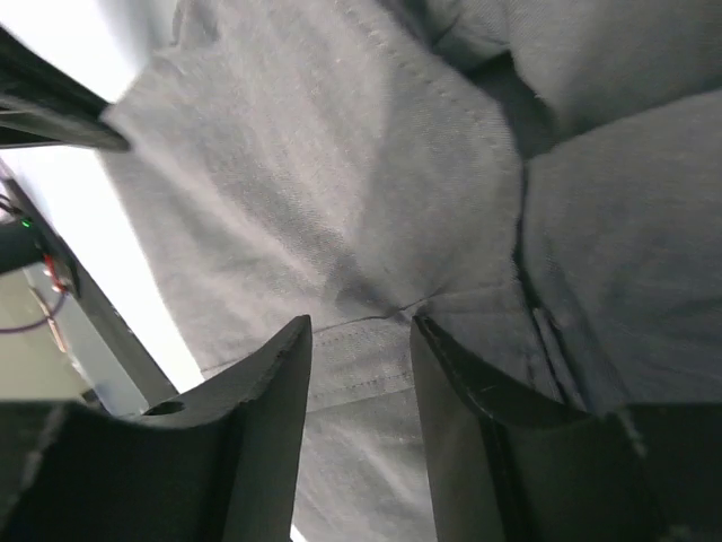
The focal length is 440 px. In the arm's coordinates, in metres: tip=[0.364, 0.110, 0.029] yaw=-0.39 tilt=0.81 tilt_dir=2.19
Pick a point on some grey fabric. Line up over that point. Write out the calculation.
Grey fabric: at (340, 146)
Where the gripper would land: (377, 305)
Gap right in the image: about -0.019 m
Gap up in the image: about 0.053 m
Image right, in the arm's axes = (cos(yaw), sin(yaw)) = (cos(-0.39), sin(-0.39)) = (0.925, -0.380)
Image up, in the arm's axes = (-sin(yaw), cos(yaw)) = (0.380, 0.925)
Move = gap right * image right + gap up * image up = -0.019 * (0.925, -0.380) + 0.053 * (0.380, 0.925) = (0.003, 0.056) m
New position = tip + move = (0.364, 0.110) + (0.003, 0.056) = (0.367, 0.166) m
Distance to move = sqrt(0.003^2 + 0.056^2) = 0.056 m
Lined up to begin with (within 0.02 m)? 0.056 >= 0.02, so no
